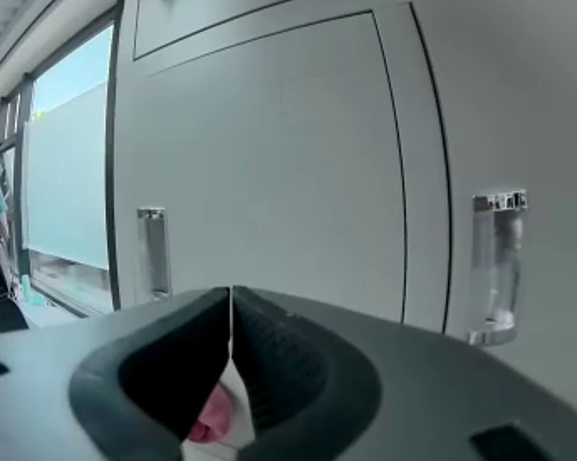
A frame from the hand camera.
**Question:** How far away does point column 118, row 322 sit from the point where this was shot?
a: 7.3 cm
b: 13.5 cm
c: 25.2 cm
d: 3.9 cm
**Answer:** a

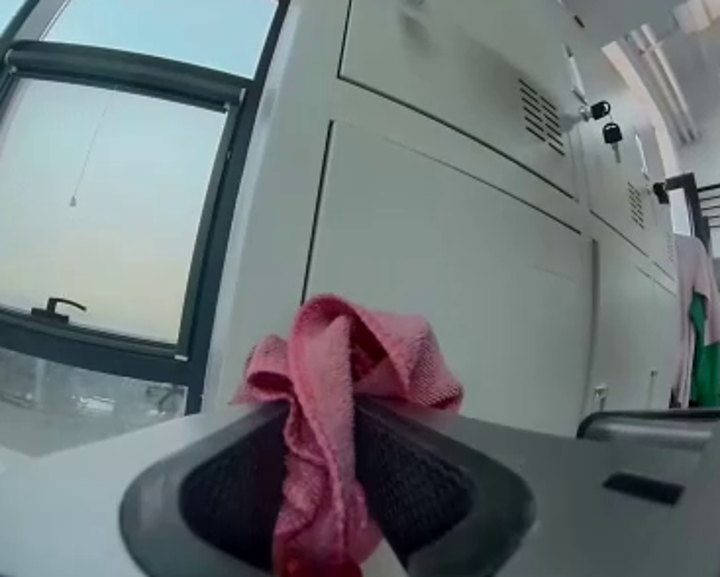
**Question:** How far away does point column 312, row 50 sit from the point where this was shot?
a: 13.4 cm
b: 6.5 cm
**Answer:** a

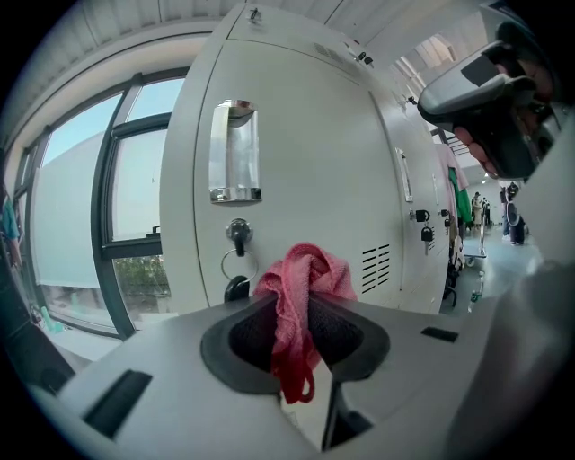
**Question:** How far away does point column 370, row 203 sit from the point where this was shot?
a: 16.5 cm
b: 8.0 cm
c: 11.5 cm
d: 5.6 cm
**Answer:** a

